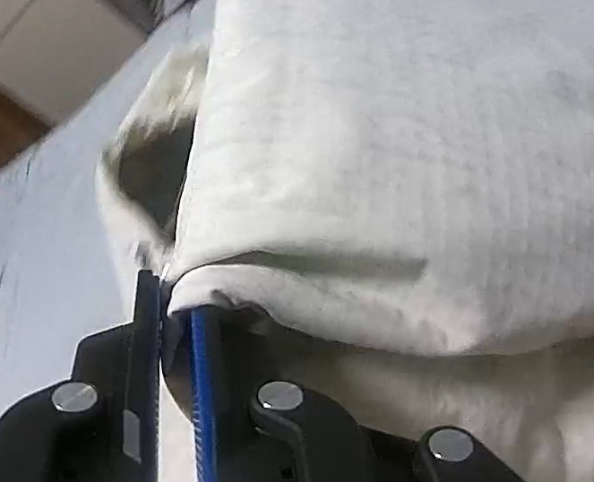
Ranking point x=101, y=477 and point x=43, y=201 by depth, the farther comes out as point x=43, y=201.
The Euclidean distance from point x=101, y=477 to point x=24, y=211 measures 110.7 cm.
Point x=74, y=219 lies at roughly 84.2 cm from the camera.
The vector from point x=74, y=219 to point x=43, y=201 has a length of 19.8 cm.
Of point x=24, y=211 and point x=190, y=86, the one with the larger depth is point x=24, y=211.
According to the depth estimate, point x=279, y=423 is 7.6 cm from the camera.
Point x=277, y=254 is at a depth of 11.6 cm.
